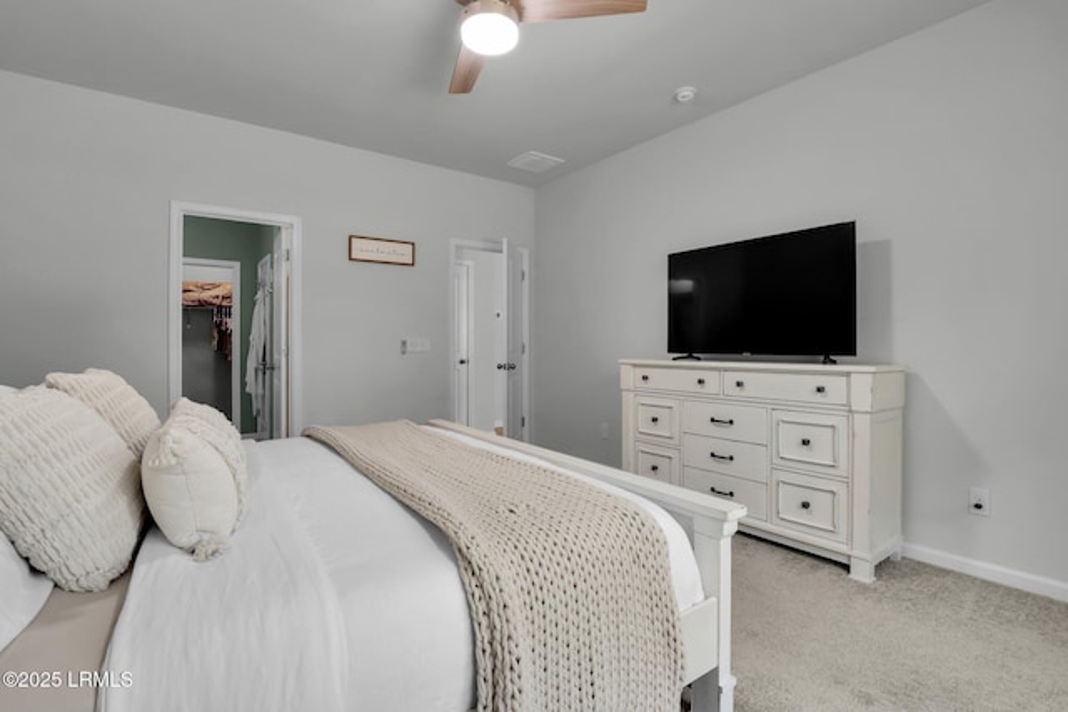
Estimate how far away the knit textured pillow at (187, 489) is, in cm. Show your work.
Edges: (183, 399), (183, 550)
Actual size ≈ 31.3 cm
Apparent size = 550 − 399 = 151 px
Focal length ≈ 500 px
Distance from the camera = focal length × actual size / apparent size = 500 × 31.3 / 151 = 103.6 cm
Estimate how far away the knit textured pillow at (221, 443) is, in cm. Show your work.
Edges: (174, 403), (244, 510)
Actual size ≈ 34.7 cm
Apparent size = √((244 − 174)² + (510 − 403)²) = 128 px
Distance from the camera = focal length × actual size / apparent size = 500 × 34.7 / 128 = 135.5 cm
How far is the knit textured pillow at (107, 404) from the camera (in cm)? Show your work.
Edges: (47, 375), (144, 450)
Actual size ≈ 34.5 cm
Apparent size = √((144 − 47)² + (450 − 375)²) = 123 px
Distance from the camera = focal length × actual size / apparent size = 500 × 34.5 / 123 = 140.2 cm
